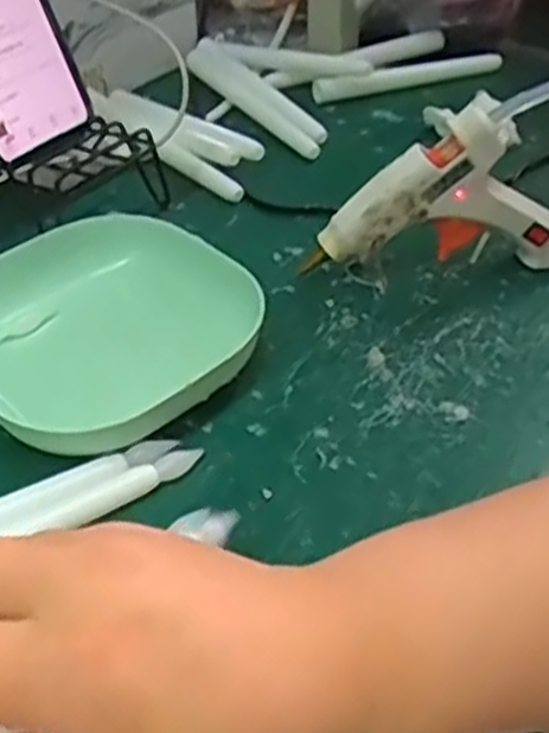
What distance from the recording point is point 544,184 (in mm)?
557

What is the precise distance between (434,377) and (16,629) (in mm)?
268

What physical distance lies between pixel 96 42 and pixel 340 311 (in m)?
0.299

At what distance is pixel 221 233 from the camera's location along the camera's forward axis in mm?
522

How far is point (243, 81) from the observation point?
0.628 meters

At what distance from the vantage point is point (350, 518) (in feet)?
1.190

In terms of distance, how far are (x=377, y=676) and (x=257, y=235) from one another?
1.077 feet

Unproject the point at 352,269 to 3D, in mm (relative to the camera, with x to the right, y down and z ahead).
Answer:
(43, -54, 485)

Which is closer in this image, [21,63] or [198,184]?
[21,63]

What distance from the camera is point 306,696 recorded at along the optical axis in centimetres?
22.4

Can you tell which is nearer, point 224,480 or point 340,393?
point 224,480

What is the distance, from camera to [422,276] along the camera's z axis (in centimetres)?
48.2

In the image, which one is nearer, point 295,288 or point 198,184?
point 295,288

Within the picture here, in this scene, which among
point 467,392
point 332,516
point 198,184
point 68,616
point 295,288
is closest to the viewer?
point 68,616

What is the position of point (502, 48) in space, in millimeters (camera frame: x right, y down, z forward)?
(180, -251, 683)

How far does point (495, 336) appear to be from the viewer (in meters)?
0.444

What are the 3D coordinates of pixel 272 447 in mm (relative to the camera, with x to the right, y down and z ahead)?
(-1, 36, 392)

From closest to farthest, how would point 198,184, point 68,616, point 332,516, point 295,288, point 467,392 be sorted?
point 68,616, point 332,516, point 467,392, point 295,288, point 198,184

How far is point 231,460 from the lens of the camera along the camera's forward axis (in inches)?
15.23

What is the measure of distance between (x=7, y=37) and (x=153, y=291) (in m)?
0.172

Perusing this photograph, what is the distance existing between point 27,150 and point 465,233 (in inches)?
9.84

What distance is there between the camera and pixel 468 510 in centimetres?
27.5

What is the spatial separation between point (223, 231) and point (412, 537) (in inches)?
12.02
